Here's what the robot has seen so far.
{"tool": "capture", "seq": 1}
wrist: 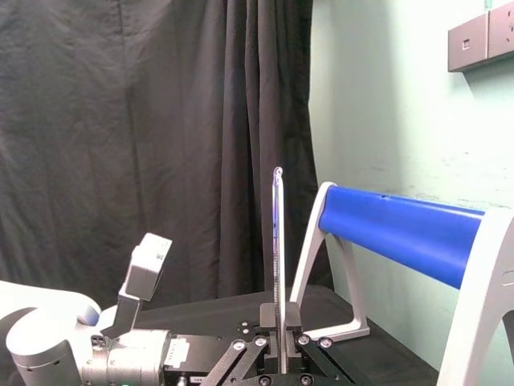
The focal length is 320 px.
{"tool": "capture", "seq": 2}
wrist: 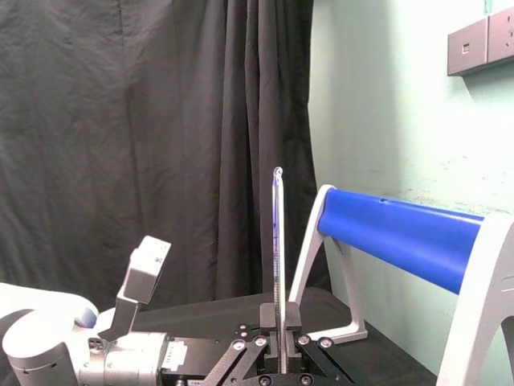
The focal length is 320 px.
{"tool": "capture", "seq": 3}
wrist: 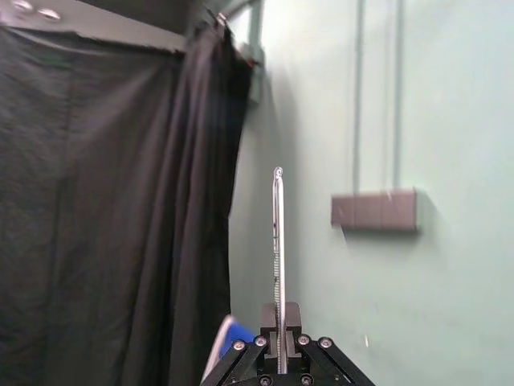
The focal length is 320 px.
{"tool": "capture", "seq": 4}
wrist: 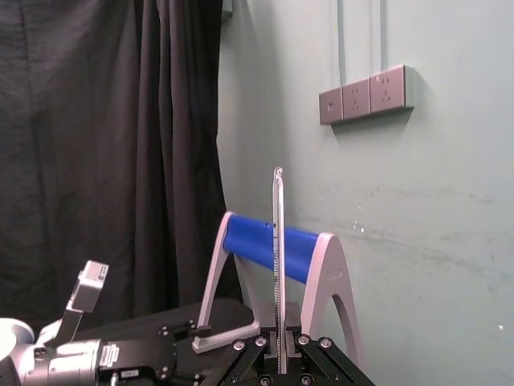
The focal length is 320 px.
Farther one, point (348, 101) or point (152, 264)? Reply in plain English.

Point (152, 264), it's more distant.

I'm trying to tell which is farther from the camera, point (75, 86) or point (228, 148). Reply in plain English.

That's point (228, 148).

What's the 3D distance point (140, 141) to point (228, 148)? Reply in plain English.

About 42.0 centimetres, straight-line.

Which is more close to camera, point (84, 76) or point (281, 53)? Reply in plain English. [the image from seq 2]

Point (281, 53) sits closer.

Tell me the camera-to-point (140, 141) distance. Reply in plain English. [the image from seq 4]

Estimated at 109.1 centimetres.

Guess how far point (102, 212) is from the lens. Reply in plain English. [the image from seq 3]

About 120.7 centimetres from the camera.

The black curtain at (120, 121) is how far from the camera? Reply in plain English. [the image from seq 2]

Approximately 115.5 centimetres.

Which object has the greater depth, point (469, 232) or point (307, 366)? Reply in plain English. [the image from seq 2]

Point (469, 232).

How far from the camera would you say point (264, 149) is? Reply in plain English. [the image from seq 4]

Around 118.1 centimetres.

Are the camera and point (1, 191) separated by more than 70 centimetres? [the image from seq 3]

Yes.

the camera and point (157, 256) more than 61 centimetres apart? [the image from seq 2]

No.

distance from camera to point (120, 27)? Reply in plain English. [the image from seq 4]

Roughly 117.8 centimetres.

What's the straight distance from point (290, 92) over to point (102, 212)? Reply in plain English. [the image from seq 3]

About 85.2 centimetres, straight-line.

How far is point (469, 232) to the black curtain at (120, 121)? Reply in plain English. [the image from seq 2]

Roughly 116.8 centimetres.

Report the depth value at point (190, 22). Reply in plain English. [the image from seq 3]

Estimated at 138.3 centimetres.

